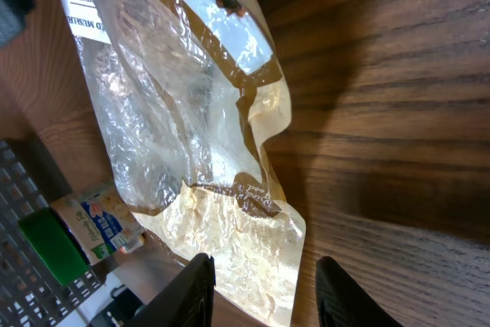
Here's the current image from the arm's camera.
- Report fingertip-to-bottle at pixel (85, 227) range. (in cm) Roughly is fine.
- 22cm
